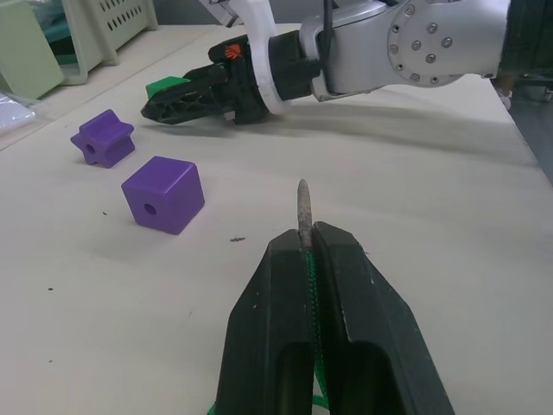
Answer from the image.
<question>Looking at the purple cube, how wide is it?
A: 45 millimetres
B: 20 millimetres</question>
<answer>A</answer>
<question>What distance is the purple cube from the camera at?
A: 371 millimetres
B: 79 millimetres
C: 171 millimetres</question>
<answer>C</answer>
